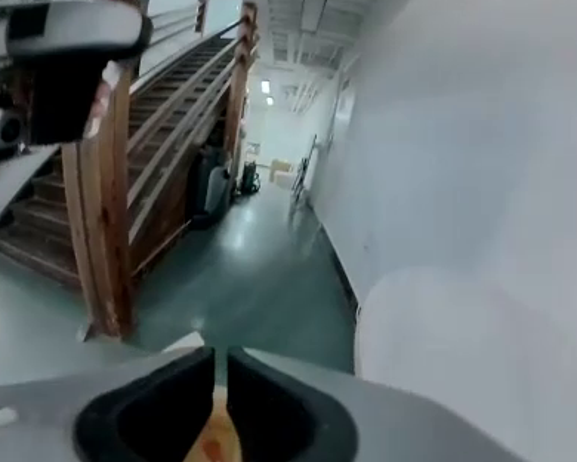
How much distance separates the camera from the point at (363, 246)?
5.8 feet
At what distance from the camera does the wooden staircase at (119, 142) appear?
1.8 feet
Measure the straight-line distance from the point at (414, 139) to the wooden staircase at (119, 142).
5.1 feet
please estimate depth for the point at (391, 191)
5.0 feet
